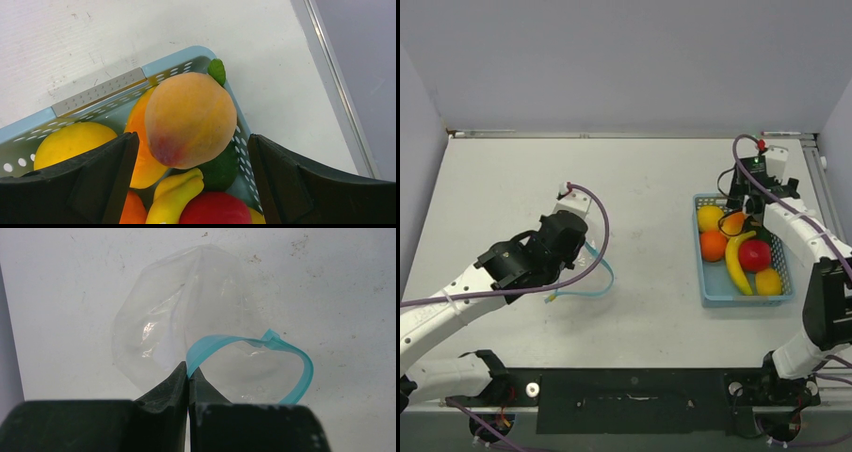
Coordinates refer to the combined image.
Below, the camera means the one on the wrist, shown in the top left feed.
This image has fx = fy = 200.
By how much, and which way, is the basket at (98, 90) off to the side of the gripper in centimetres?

The left/right displacement of the basket at (98, 90) relative to the tool tip is 7.9 cm left.

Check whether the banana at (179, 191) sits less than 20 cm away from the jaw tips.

Yes.

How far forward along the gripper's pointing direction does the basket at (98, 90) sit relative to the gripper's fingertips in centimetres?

Ignoring sideways offset, the basket at (98, 90) is ahead of the fingertips along the gripper's pointing direction by 4.0 cm.

